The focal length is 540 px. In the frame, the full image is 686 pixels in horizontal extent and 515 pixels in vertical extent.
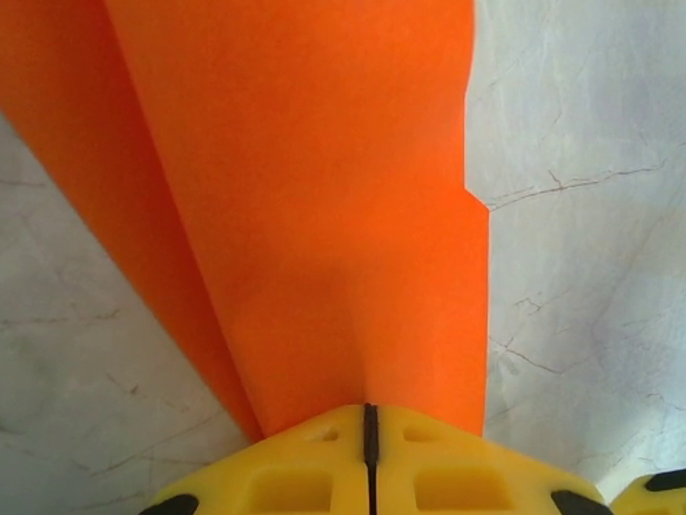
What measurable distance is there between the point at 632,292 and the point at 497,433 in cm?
7.2

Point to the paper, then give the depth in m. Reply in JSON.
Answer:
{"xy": [305, 148], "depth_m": 0.077}

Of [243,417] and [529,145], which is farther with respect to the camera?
[529,145]

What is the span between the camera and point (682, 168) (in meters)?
0.172

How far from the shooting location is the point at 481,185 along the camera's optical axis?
0.346ft

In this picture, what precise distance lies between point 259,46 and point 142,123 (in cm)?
1.9

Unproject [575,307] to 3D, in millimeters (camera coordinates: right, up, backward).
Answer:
(62, -13, -142)

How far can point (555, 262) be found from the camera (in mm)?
130

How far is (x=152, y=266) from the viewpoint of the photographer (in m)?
0.068

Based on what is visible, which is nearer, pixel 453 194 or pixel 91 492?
pixel 91 492

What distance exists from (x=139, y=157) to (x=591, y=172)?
4.41 inches

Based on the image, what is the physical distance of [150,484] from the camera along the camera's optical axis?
74 mm

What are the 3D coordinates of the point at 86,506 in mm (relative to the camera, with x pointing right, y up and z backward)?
(-32, -31, -69)

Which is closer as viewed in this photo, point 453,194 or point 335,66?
point 335,66

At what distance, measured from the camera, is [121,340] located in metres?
0.067

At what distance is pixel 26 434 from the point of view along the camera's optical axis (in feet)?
0.206

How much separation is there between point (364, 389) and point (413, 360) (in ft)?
0.040

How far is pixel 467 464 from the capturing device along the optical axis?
71 millimetres
